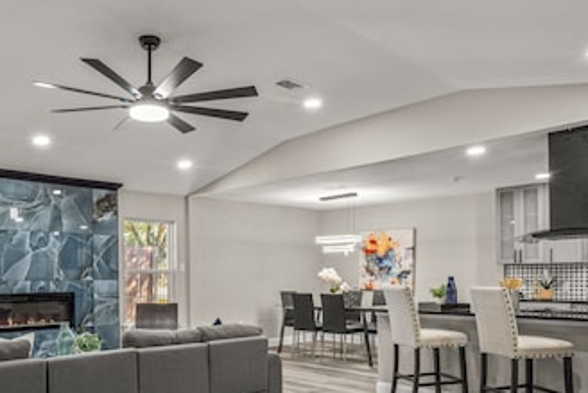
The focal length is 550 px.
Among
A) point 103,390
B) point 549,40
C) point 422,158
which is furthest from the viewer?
point 422,158

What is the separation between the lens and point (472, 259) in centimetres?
864

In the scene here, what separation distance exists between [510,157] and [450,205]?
2903 millimetres

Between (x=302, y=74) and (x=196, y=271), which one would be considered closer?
(x=302, y=74)

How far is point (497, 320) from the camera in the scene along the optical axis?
4.35 metres

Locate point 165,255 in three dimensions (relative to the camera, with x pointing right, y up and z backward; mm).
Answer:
(-1993, -924, -8310)

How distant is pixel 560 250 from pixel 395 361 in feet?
11.7

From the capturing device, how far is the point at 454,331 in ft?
17.0

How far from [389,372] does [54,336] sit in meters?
4.09

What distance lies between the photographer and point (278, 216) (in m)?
10.0

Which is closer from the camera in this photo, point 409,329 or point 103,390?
point 103,390

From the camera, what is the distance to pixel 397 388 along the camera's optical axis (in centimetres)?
536

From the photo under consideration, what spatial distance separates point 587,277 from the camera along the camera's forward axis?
24.6ft

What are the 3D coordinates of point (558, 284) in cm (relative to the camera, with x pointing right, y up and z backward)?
(345, -121, -767)

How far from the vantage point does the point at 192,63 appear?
3433mm

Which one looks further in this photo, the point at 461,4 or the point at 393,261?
the point at 393,261

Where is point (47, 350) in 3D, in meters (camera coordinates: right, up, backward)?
(-3.10, -1.93, -6.45)

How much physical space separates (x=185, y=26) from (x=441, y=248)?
627cm

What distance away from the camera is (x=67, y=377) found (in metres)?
3.11

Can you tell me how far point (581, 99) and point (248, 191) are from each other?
450cm

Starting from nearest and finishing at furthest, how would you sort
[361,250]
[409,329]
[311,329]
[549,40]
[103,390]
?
[103,390]
[549,40]
[409,329]
[311,329]
[361,250]

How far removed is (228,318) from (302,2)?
639 centimetres

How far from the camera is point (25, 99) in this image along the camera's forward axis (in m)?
4.92
